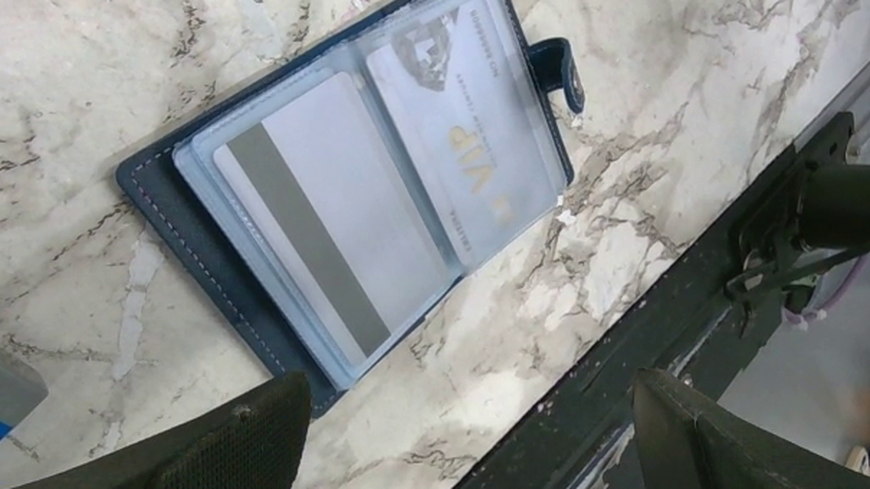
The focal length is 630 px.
Which direction, right or left, would a robot push the dark navy bifold card holder at (161, 183) to get it to the credit card at (450, 81)?

right

If the credit card at (450, 81) were slid to the dark navy bifold card holder at (161, 183), which way would it move in the image, down or up?

down

